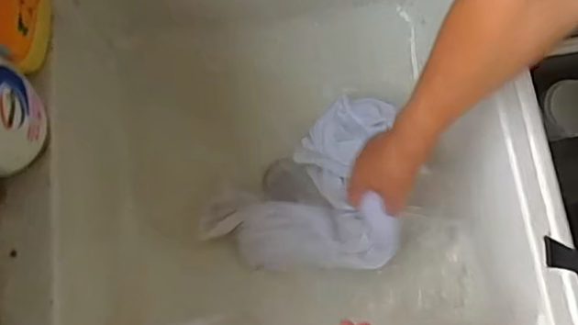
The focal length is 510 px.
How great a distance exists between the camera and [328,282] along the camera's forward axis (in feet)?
2.108

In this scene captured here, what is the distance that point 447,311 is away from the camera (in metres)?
0.599

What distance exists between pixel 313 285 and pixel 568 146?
82.2cm

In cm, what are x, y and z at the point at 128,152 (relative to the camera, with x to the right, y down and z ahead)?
(-20.6, -1.2, 66.3)

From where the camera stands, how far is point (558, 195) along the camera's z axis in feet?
1.574

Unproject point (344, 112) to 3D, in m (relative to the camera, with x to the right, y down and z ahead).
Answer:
(0.073, -0.066, 0.674)

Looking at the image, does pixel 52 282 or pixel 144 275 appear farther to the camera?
pixel 144 275

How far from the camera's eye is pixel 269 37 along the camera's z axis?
2.300 ft

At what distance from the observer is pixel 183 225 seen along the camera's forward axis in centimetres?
66.0

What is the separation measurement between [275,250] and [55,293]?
10.35 inches

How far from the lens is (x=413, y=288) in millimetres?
621

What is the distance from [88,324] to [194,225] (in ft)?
0.594

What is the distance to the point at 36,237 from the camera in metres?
0.508

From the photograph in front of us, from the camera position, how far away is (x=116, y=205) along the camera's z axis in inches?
25.11

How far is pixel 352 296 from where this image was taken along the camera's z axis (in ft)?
2.077

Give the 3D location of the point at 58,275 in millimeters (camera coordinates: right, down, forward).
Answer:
(-229, 112, 510)

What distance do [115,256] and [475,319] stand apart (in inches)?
16.61

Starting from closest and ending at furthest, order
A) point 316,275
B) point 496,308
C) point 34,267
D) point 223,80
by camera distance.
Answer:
1. point 34,267
2. point 496,308
3. point 316,275
4. point 223,80

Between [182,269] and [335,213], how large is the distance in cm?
20.4

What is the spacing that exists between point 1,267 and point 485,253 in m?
0.521

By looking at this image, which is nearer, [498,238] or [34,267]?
[34,267]

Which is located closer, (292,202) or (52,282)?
(52,282)

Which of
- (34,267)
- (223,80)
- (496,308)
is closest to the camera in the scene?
(34,267)
